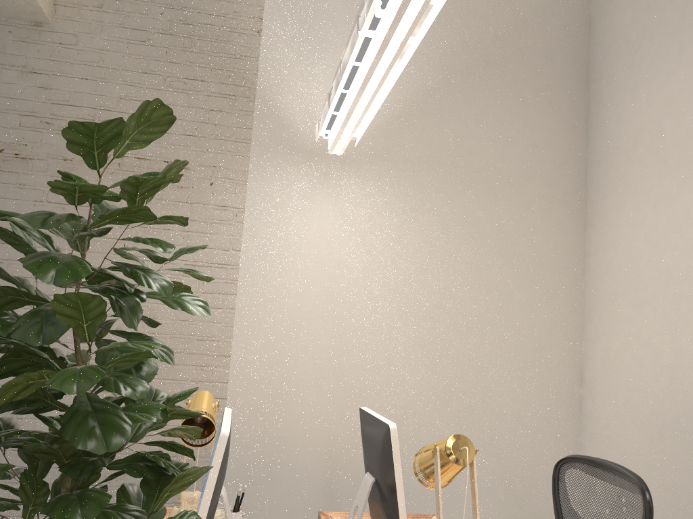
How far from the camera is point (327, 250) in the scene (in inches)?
128

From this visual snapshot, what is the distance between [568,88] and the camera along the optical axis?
3.62 metres

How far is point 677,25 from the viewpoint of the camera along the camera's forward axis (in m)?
2.91

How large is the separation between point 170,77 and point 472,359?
2238mm

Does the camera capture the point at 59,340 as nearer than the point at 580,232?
Yes

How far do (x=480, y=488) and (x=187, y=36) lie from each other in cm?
292

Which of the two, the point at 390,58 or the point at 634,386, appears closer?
the point at 390,58

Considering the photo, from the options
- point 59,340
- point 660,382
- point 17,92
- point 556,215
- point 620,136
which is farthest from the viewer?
point 556,215

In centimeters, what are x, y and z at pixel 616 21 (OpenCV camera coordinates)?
(154, -141, 342)

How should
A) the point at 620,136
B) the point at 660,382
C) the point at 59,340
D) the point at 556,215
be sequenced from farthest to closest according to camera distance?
the point at 556,215 > the point at 620,136 > the point at 660,382 > the point at 59,340

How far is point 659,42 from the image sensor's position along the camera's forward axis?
3030 millimetres

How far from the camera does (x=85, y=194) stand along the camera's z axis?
77 cm

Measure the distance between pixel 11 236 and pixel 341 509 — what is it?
265 cm

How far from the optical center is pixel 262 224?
10.5 feet

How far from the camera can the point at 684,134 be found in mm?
2790

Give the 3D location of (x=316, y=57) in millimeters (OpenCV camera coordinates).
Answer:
(-168, -1182, 3356)

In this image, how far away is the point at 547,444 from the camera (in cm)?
335

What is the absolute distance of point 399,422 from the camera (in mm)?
3214

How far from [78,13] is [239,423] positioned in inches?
90.6

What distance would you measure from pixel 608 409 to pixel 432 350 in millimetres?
964

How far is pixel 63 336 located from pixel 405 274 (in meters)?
1.79

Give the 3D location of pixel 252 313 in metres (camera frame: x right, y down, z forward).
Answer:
(-0.49, 0.24, 3.14)

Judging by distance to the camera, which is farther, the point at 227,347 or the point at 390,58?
the point at 227,347
